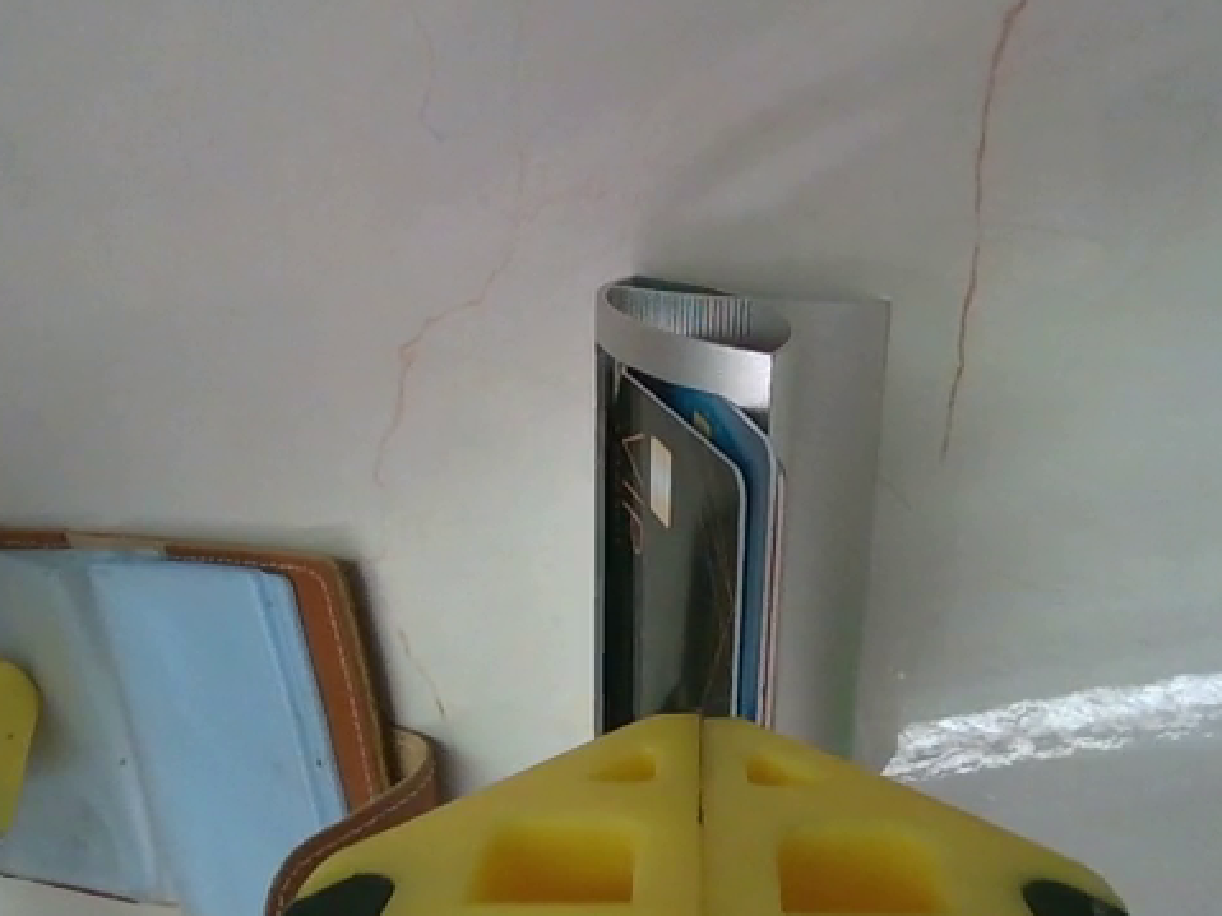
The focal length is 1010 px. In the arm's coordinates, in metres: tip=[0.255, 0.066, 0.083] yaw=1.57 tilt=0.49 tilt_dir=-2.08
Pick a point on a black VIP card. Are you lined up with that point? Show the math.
Black VIP card: pixel (677, 503)
Spot straight below the gripper: (899, 525)
Gap right in the picture ≈ -0.025 m
Gap up in the picture ≈ 0.009 m
Picture right, in the arm's axes = (cos(yaw), sin(yaw)) = (cos(1.57), sin(1.57)) = (0.001, 1.000)
Picture up, in the arm's axes = (-sin(yaw), cos(yaw)) = (-1.000, 0.001)
Move = gap right * picture right + gap up * picture up = -0.025 * (0.001, 1.000) + 0.009 * (-1.000, 0.001) = (-0.009, -0.025) m
Goal = tip + move = (0.255, 0.066) + (-0.009, -0.025) = (0.246, 0.041) m
Length of the move = sqrt((-0.009)^2 + (-0.025)^2) = 0.027 m
Lined up (within 0.02 m)? 0.027 >= 0.02, so no
